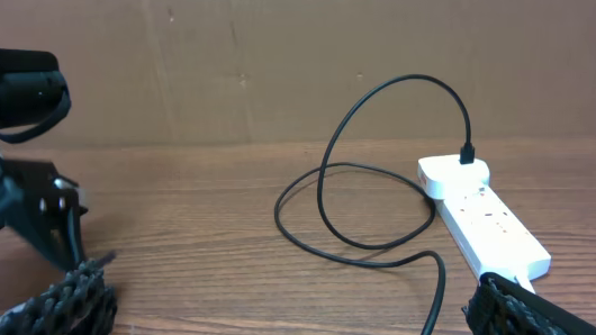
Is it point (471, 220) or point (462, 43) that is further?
point (462, 43)

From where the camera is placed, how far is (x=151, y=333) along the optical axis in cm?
30.8

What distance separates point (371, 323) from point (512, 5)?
467 mm

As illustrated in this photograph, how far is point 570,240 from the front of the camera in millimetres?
358

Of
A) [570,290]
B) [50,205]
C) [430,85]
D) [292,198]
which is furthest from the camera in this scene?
[430,85]

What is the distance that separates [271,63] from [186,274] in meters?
0.35

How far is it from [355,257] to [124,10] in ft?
1.69

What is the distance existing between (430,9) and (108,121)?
57.7 centimetres

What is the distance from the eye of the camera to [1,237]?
45.0 cm

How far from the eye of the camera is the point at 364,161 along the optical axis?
54.3cm

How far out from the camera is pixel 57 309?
2.88 inches

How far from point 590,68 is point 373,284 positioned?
473 mm

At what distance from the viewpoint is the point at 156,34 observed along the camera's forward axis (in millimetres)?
578

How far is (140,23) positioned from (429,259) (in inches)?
21.30

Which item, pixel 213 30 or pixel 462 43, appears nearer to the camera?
pixel 462 43

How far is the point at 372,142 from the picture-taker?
602 millimetres

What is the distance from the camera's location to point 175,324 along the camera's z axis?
31.4cm

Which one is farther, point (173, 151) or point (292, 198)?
point (173, 151)

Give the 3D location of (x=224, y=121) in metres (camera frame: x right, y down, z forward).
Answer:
(-0.129, -0.080, 0.636)

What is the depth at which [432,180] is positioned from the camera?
0.39 m

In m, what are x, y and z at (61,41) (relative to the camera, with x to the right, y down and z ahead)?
(-0.400, -0.214, 0.605)

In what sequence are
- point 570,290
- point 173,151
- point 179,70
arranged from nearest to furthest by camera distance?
point 570,290
point 179,70
point 173,151

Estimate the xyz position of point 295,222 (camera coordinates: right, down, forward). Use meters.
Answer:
(-0.003, 0.063, 0.427)
